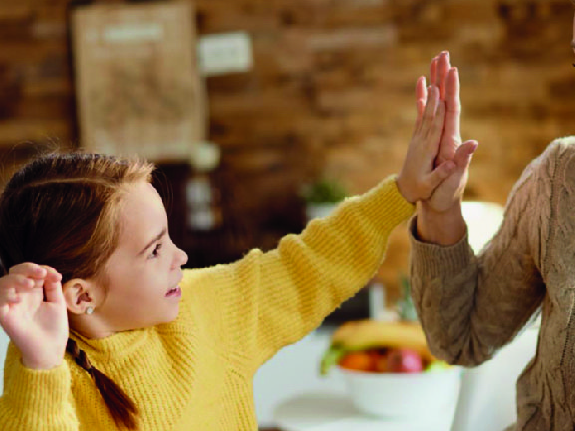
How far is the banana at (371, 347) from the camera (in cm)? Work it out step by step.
Edges: (321, 360), (435, 359)
True span ≈ 27.8 cm
Apparent span = √((435 - 321)² + (360 - 359)²) = 114 px
Focal length ≈ 1020 px
Distance = focal length × true span / apparent span = 1020 × 27.8 / 114 = 248.7 cm
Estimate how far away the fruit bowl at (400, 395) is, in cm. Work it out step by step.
Edges: (346, 393), (459, 388)
True span ≈ 26.7 cm
Apparent span = √((459 - 346)² + (393 - 388)²) = 113 px
Distance = focal length × true span / apparent span = 1020 × 26.7 / 113 = 241.0 cm
